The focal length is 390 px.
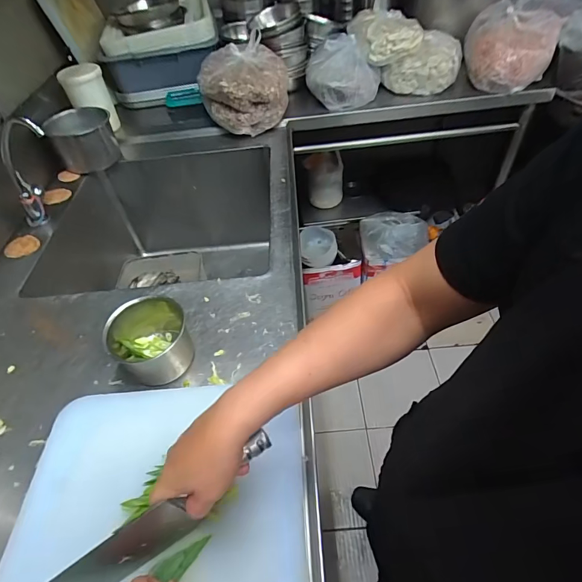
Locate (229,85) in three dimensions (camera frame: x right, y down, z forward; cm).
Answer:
(-15.8, -53.1, 100.4)

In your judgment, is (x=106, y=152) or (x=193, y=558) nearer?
(x=193, y=558)

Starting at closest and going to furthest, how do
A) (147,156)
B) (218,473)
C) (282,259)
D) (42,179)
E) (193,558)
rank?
(218,473)
(193,558)
(282,259)
(42,179)
(147,156)

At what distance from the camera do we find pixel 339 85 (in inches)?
43.10

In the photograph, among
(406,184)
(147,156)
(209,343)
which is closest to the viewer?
(209,343)

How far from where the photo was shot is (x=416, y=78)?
44.06 inches

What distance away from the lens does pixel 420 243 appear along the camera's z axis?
52.83 inches

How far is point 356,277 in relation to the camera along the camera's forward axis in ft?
4.775

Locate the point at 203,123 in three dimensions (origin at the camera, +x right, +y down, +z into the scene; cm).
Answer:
(-25.6, -49.3, 113.9)

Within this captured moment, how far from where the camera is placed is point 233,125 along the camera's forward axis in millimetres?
1060

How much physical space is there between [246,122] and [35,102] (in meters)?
0.569

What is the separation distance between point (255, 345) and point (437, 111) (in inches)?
37.54

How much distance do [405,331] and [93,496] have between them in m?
0.423

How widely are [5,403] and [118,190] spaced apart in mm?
701

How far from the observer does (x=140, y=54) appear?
3.746ft

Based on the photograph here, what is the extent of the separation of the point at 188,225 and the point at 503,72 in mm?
1020

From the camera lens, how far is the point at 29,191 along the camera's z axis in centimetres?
90.3

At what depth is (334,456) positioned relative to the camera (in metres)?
1.282

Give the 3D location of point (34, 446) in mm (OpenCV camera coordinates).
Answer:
(-371, 225, 560)

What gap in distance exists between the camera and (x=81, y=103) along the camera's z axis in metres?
1.090

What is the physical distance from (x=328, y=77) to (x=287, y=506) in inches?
42.30

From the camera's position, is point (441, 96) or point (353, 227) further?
point (353, 227)

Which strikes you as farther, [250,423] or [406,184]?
[406,184]
